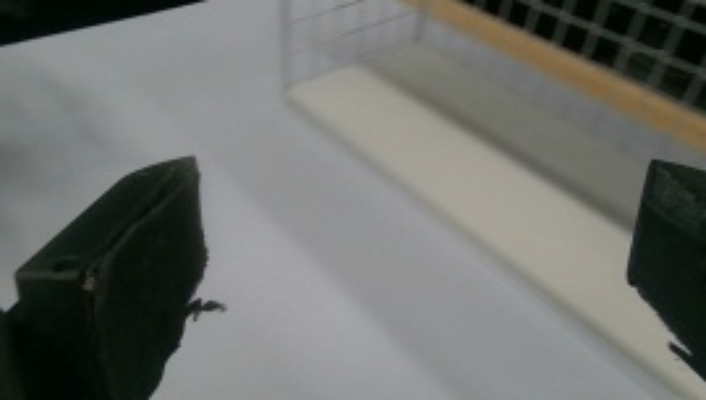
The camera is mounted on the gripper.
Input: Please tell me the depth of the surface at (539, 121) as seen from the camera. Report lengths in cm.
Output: around 44.2 centimetres
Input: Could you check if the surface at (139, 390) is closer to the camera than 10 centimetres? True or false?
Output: true
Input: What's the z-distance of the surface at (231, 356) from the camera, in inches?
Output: around 11.5 inches
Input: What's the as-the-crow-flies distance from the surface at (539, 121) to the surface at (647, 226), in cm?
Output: around 37.6 centimetres
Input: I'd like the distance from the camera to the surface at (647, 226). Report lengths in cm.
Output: around 8.6 centimetres
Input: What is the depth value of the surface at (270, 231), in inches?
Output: around 14.1 inches
